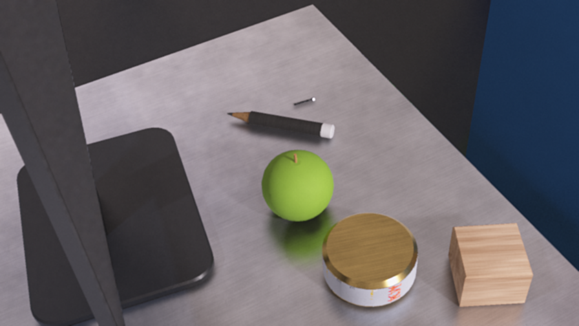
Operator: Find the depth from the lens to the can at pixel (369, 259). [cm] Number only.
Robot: 64.1
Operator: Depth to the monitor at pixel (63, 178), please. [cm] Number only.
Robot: 39.1
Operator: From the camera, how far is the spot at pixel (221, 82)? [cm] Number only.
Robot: 87.6
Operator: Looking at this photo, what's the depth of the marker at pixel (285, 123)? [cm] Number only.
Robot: 80.0
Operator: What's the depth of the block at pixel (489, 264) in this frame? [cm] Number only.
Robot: 61.9
